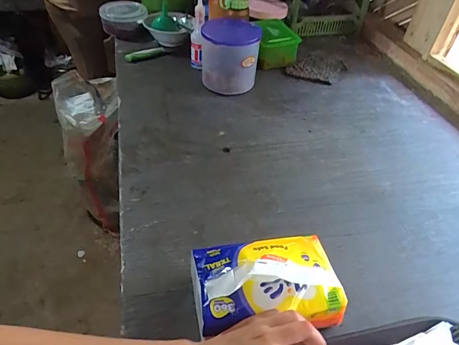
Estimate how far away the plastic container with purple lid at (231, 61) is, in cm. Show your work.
Opposite edges: (230, 17), (230, 95)
Real size ≈ 18.4 cm
Size in the image = 95 − 17 = 78 px
Focal length ≈ 360 px
Distance from the camera = focal length × real size / size in the image = 360 × 18.4 / 78 = 84.9 cm
